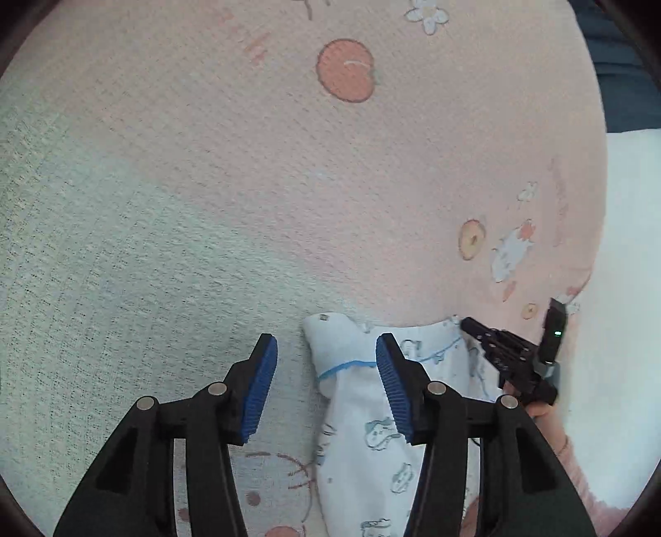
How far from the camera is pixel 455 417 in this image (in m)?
0.062

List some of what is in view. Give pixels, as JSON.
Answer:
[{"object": "white garment", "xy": [364, 430]}]

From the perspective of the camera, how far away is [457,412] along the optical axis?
64mm

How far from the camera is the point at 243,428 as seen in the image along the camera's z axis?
6.0 centimetres

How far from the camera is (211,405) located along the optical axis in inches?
2.47

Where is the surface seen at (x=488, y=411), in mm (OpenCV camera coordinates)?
(54, 46, 64)

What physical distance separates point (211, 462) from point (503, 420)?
0.086m

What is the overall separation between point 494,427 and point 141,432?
0.108 meters

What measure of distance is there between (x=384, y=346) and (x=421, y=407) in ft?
0.130

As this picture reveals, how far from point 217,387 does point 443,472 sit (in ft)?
0.239

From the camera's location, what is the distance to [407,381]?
0.287 ft

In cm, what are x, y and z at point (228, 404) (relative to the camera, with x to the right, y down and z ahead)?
(-3.1, 4.1, 6.8)

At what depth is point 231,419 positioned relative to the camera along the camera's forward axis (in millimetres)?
62

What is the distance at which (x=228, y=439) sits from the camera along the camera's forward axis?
58mm

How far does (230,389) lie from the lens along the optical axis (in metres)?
0.073
